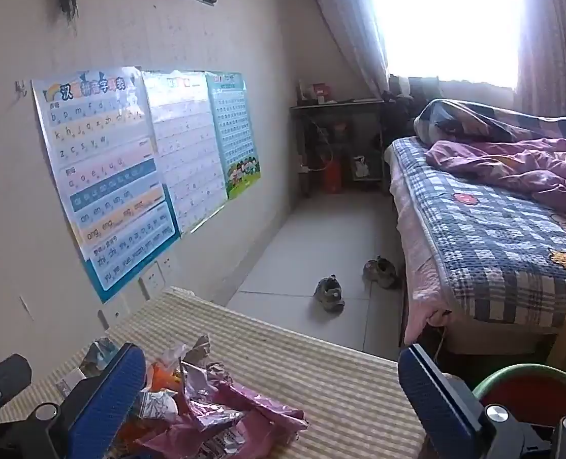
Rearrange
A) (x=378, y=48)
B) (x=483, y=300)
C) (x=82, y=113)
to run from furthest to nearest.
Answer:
(x=378, y=48), (x=82, y=113), (x=483, y=300)

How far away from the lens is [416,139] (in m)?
1.78

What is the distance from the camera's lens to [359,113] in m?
2.41

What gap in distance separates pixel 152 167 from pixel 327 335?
2.677ft

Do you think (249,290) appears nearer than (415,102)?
Yes

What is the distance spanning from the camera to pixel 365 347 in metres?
0.96

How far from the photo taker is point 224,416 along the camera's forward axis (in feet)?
0.83

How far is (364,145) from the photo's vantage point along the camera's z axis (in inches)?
96.80

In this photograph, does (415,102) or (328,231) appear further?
(415,102)

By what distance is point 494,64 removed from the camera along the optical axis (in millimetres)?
2008

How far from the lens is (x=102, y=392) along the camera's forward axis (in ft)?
0.22

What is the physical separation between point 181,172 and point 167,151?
98 millimetres

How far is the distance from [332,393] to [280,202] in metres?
1.72

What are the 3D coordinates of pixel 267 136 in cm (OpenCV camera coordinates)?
(-9.0, -56.3, 183.1)

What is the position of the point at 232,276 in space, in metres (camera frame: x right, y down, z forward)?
(-0.228, 0.212, 1.387)

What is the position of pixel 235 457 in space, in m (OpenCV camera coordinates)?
(-0.044, 0.216, 0.237)

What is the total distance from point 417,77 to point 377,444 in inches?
106.28

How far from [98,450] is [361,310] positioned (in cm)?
117.1

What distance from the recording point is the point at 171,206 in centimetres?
100.0

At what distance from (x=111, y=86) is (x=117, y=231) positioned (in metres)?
0.41

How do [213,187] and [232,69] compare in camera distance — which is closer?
[213,187]

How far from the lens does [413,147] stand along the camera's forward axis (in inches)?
59.78

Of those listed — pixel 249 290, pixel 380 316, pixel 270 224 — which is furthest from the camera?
pixel 270 224
